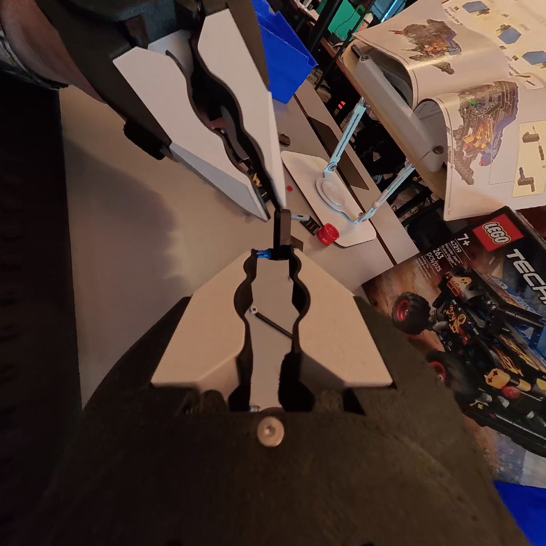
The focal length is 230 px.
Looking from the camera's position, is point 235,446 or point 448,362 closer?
point 235,446

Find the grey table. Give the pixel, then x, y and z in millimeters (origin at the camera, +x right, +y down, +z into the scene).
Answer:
[124, 236], at (-135, -33, 208)

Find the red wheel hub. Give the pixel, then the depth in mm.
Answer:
[327, 234], 358 mm

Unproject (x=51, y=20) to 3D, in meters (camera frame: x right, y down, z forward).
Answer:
(-0.095, -0.109, 0.098)

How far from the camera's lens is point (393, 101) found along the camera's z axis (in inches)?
12.02

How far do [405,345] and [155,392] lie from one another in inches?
2.96

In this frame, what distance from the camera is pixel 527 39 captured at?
312 mm

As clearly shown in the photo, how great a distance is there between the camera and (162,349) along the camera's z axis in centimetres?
7.2

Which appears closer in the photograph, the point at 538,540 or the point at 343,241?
the point at 538,540

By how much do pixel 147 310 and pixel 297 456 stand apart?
7.06 inches

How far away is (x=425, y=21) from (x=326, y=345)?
50.7 cm

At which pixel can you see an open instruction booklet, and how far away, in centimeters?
[472, 88], 26.2 centimeters

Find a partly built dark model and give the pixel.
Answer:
[257, 180]

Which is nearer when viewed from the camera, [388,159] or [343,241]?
[343,241]

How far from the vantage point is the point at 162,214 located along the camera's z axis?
0.785 ft

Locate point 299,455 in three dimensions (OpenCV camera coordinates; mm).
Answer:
(5, 37, 46)

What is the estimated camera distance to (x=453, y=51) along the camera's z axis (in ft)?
0.947

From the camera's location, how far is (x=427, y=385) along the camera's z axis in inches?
2.46

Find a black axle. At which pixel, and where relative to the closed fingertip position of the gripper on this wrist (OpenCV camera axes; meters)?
(273, 325), offset (0.000, 0.070, 0.089)

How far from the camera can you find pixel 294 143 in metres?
0.499

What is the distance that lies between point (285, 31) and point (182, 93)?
2.245 ft

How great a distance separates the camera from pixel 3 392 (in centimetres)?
11.6
